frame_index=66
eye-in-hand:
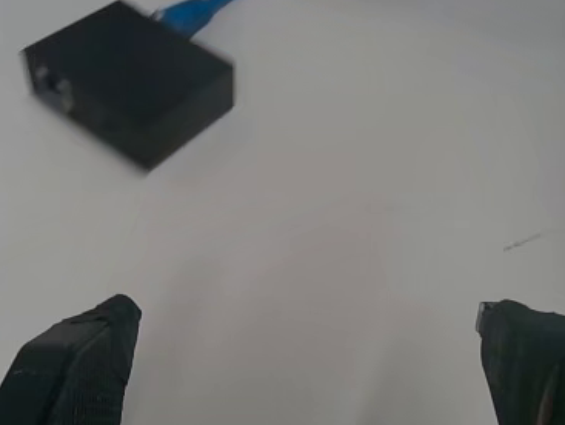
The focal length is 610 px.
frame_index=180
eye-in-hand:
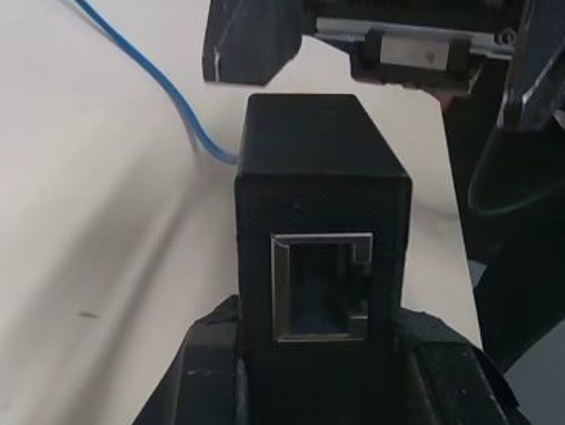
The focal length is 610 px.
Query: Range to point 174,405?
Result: about 0.066 m
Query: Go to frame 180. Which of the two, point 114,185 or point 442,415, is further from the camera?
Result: point 114,185
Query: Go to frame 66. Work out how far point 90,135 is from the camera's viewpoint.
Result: about 0.240 m
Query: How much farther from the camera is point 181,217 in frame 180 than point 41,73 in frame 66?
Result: 0.067 m
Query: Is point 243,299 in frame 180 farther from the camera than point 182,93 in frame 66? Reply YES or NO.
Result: NO
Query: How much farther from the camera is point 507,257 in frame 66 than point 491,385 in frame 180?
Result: 0.143 m
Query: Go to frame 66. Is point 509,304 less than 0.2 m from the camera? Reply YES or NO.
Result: YES
